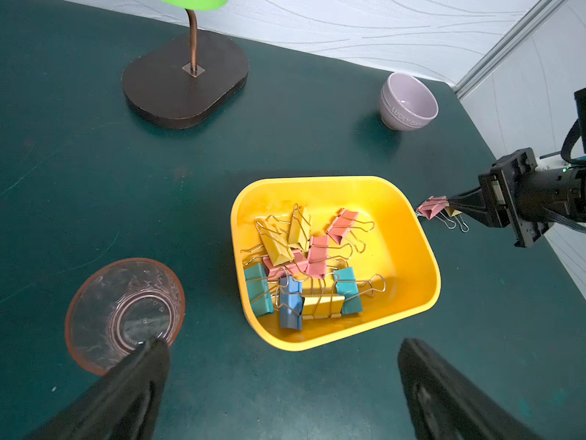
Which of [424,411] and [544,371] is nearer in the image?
[424,411]

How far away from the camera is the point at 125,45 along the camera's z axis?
359 millimetres

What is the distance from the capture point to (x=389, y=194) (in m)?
0.35

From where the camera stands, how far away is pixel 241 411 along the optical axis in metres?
0.24

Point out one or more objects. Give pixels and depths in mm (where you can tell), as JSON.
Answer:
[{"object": "lilac bowl", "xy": [407, 101]}, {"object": "clear pink cup", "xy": [124, 316]}, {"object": "pink clip", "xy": [431, 208], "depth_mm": 422}, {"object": "yellow-orange storage box", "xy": [404, 266], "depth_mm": 343}]

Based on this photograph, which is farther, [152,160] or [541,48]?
[541,48]

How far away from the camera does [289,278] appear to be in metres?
0.28

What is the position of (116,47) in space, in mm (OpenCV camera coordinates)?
(-265, -241, 351)

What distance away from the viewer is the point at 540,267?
488 mm

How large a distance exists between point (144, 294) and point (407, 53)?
704mm

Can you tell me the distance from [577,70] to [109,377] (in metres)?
0.85

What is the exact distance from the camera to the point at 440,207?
1.379ft

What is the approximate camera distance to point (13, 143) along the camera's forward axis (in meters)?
0.26

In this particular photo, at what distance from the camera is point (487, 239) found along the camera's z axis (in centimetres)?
46.9

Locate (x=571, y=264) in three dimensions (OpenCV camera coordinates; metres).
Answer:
(0.586, 0.086, 0.546)

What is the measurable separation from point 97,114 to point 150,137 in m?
0.07

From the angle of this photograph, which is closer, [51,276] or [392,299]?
[51,276]

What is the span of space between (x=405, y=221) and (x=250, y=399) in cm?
26.9
